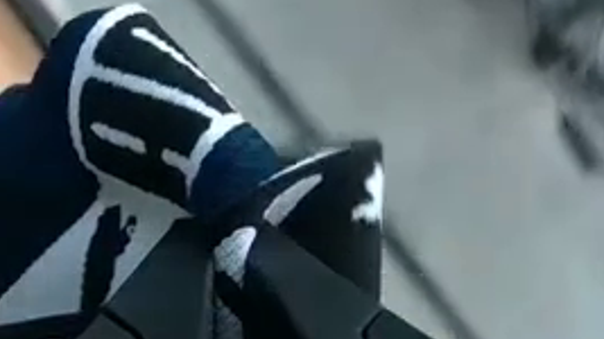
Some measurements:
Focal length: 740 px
**Question:** Depth of the dark garment at [102, 251] from the viewer, in metres?
**Answer:** 0.12

**Question:** Depth of point [383, 102] from the viewer, in metres?
**Answer:** 2.16

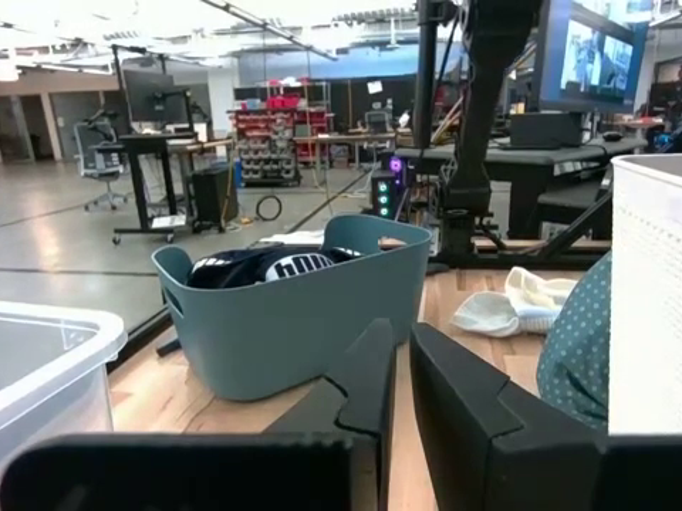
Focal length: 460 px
**Question:** Depth of point [54, 26] from the viewer, in metres?
**Answer:** 4.38

**Question:** Depth of the dark striped cloth at [253, 266] from the viewer, in metres?
**Answer:** 0.44

